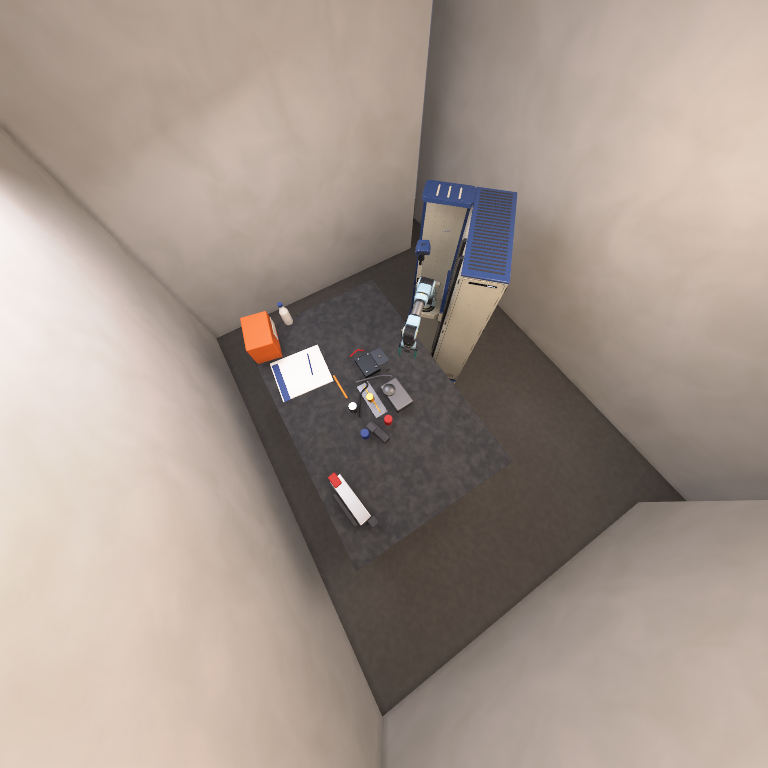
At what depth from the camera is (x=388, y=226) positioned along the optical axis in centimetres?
314.2

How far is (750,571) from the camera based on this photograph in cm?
128.2

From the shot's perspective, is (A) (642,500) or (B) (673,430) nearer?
(B) (673,430)

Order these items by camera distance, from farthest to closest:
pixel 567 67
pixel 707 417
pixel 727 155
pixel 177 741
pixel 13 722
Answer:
pixel 707 417, pixel 567 67, pixel 727 155, pixel 177 741, pixel 13 722

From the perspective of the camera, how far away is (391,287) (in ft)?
11.03

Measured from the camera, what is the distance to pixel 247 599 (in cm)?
122.8

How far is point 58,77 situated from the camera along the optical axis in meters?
1.35

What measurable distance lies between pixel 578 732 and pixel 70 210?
3.46 meters

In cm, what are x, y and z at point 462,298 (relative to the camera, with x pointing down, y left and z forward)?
(-51.0, -46.8, 169.4)

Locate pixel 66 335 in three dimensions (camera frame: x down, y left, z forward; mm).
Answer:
(-180, 1180, 1055)

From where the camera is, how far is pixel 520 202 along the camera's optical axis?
2.39 metres

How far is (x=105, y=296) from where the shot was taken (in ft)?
4.76

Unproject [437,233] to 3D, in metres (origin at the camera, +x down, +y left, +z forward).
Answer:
(-1.152, -0.409, 2.171)

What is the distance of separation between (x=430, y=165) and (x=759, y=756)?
4149 mm

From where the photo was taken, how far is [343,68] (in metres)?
1.88

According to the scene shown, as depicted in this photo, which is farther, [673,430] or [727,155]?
[673,430]

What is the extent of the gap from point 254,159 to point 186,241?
0.80m

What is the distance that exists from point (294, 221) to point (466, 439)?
2.35 m

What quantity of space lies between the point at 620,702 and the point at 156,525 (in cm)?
188.9

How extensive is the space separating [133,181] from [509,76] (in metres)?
2.62

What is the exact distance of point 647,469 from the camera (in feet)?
8.26

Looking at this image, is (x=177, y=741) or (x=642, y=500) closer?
(x=177, y=741)

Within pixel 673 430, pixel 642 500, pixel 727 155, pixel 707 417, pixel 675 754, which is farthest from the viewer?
pixel 642 500
